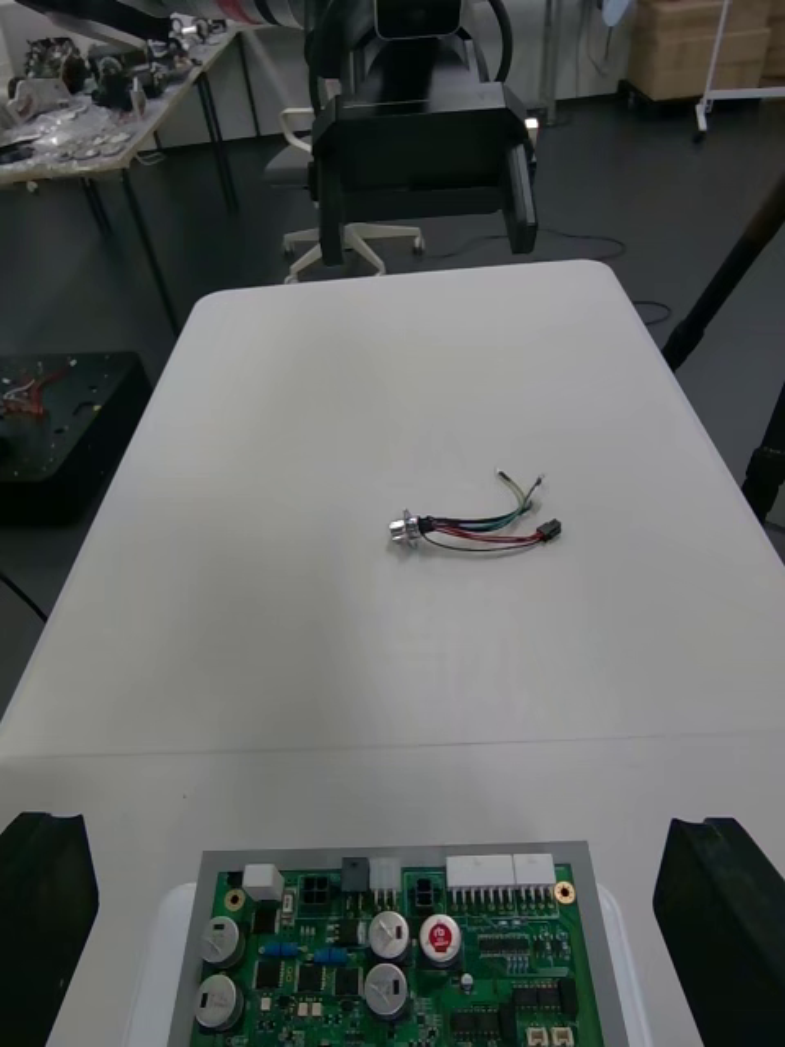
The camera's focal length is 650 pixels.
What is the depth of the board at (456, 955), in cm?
28.6
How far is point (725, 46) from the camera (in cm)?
374.5
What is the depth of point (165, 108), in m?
2.550
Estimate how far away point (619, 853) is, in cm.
43.4
